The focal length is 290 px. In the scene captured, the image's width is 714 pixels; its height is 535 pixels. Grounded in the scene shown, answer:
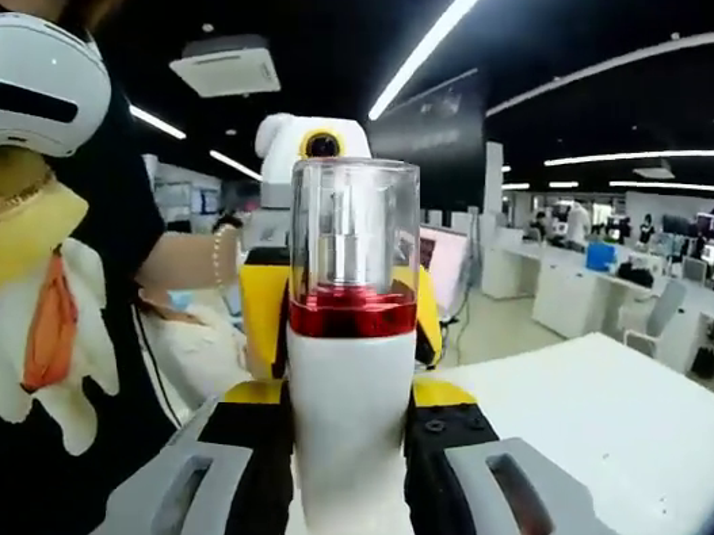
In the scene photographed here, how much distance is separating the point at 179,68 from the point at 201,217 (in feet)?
11.44

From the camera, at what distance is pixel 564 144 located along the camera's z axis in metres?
3.72

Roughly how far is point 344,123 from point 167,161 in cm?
599.3

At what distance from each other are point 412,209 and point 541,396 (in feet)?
2.47

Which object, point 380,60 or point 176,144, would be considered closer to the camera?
point 380,60

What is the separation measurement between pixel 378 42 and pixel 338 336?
9.605ft

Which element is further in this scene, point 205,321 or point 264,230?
point 205,321

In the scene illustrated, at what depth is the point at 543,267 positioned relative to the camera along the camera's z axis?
259.3cm

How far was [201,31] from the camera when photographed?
1592 millimetres

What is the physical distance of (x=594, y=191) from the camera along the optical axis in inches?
157.57

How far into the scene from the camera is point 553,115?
293.5 centimetres

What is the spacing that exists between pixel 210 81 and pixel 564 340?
4387 mm

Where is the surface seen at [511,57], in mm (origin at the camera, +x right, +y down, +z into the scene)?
(1572, -2066, 1980)

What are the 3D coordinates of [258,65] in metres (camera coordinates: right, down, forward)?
(-0.897, -1.829, 2.026)

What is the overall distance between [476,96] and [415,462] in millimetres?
686

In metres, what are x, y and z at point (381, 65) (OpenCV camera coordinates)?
(0.272, -2.122, 2.480)

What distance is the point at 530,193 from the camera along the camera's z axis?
490.3 cm

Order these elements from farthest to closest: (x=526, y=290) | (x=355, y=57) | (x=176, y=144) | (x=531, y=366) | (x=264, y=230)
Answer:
(x=176, y=144), (x=526, y=290), (x=355, y=57), (x=531, y=366), (x=264, y=230)

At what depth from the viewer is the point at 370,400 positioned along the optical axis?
3.10 inches

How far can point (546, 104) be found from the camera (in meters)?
2.73

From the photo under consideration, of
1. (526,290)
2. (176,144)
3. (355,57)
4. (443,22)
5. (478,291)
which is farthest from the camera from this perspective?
(176,144)

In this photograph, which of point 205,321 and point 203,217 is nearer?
point 205,321

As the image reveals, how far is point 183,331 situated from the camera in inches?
27.32
